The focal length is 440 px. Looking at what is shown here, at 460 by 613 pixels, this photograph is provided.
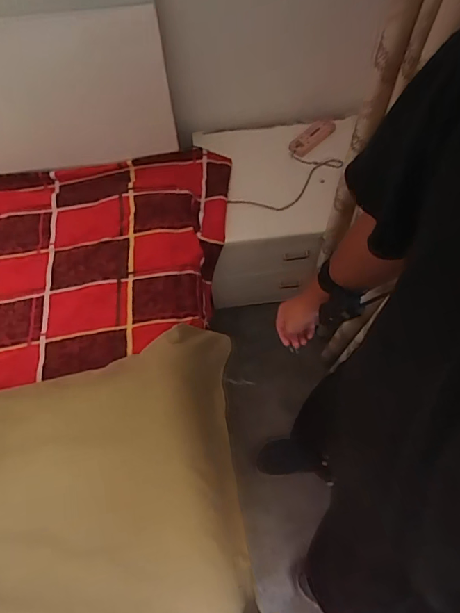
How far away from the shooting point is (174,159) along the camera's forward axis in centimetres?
116.2

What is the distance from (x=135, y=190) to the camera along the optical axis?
44.26 inches

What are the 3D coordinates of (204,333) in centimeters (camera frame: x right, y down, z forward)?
(-5.6, 6.0, 97.3)

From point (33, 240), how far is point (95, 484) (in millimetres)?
639

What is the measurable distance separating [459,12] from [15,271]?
3.310 feet

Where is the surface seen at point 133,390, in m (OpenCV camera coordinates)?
(-0.176, 0.152, 0.807)

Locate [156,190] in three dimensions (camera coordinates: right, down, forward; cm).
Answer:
(-18.7, -29.7, 113.2)

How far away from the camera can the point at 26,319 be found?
3.400ft

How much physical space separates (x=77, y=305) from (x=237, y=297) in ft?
1.800

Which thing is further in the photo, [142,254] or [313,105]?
[313,105]

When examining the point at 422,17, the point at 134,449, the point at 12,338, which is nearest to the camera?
the point at 422,17

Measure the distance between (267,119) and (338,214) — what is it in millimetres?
413

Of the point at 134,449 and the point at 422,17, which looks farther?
the point at 134,449

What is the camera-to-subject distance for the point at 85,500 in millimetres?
739

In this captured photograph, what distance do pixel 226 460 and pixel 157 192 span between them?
2.183ft

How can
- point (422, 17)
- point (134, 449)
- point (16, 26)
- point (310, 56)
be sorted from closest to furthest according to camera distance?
point (422, 17)
point (134, 449)
point (16, 26)
point (310, 56)

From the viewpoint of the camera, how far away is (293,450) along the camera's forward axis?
1.293m

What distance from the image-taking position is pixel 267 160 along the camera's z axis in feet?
4.169

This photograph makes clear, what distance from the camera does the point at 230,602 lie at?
72.6 cm

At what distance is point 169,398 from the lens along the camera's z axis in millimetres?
825

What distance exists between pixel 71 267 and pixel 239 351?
0.602 m

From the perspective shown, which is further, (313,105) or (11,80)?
(313,105)

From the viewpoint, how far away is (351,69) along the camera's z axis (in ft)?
4.078
